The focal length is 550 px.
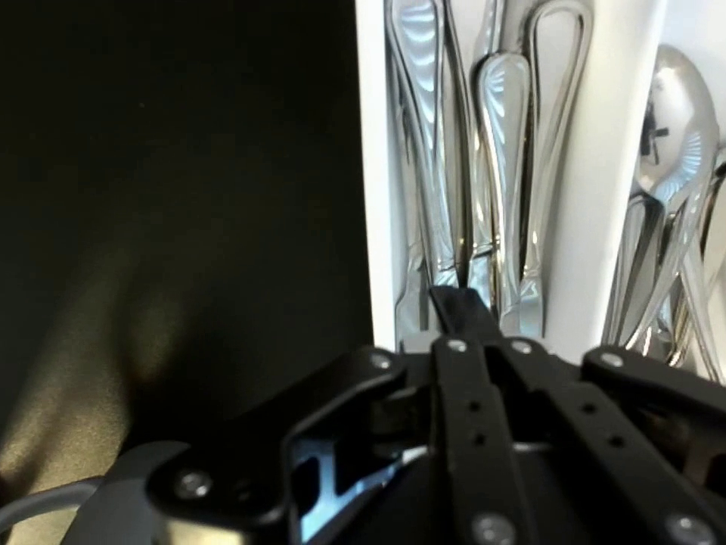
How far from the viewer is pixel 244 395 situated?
0.965 feet

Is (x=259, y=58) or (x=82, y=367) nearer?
(x=259, y=58)

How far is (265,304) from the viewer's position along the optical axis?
27.0 centimetres

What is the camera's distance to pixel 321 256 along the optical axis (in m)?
0.262

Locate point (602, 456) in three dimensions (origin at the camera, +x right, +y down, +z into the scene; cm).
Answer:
(3.6, 2.8, 8.4)

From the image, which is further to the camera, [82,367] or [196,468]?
[82,367]

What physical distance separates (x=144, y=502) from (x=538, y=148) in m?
0.190

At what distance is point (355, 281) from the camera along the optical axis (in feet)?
0.884

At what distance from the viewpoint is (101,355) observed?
27.3 centimetres

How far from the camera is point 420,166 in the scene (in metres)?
0.214

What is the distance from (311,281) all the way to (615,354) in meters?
0.166

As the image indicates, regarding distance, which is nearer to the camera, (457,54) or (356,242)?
(457,54)

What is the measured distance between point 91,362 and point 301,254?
0.119 metres

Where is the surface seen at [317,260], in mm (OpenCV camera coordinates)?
(-22, -6, 262)

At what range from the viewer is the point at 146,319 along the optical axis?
0.267 metres

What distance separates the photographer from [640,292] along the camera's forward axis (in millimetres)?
258

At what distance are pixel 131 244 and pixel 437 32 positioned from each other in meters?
0.158

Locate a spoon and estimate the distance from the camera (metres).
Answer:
[686,122], 0.227 metres
